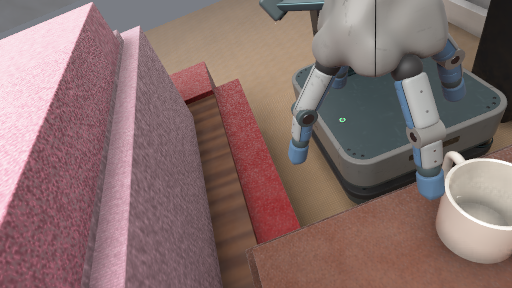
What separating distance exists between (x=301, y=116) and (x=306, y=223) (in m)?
0.748

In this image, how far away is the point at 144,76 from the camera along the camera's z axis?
0.645m

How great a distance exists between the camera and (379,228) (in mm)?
424

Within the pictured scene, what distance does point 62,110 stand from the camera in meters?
0.382

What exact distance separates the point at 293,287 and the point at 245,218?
0.303 m

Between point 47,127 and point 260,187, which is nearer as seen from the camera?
point 47,127

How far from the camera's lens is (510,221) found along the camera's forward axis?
1.225ft

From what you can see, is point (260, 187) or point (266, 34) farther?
point (266, 34)

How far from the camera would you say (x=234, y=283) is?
23.76 inches

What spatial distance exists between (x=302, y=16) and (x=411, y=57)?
1.856 metres

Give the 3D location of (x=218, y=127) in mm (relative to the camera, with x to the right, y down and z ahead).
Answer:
(-117, -51, 942)

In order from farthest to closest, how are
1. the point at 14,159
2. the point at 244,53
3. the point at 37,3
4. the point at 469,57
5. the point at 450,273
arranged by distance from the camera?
the point at 37,3, the point at 244,53, the point at 469,57, the point at 450,273, the point at 14,159

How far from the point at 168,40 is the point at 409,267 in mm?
2259

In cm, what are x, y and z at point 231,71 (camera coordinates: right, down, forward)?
(-13.9, -41.2, 171.6)

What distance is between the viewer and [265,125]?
133.6cm

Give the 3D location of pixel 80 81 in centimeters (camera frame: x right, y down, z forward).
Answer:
(-26.4, -9.4, 45.5)

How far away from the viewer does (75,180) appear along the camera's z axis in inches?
13.89

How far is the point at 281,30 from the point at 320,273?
171.1cm

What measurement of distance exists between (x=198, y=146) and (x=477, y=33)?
1315 millimetres

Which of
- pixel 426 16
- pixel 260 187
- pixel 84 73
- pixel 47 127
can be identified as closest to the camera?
pixel 426 16

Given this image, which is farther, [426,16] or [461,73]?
[461,73]

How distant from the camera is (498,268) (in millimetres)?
354

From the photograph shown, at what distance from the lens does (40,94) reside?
1.278 feet
